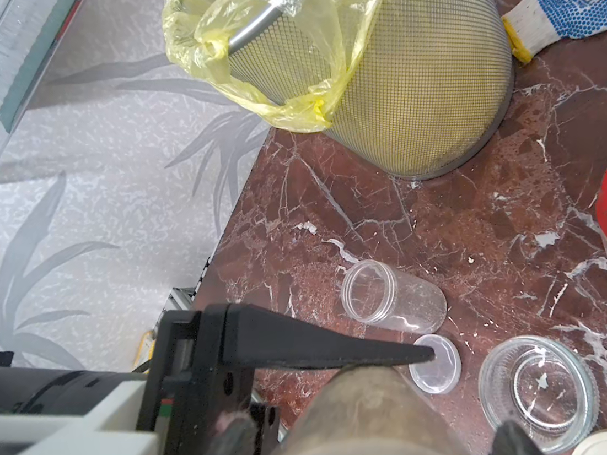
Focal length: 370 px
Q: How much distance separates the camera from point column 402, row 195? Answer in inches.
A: Around 18.5in
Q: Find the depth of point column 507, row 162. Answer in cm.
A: Around 37.7cm
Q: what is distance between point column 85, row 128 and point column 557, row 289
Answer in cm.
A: Around 70.9cm
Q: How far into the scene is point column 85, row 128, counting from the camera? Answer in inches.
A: Around 26.4in
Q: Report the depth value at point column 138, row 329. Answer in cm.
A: Around 82.8cm
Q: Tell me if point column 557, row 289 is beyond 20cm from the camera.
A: Yes
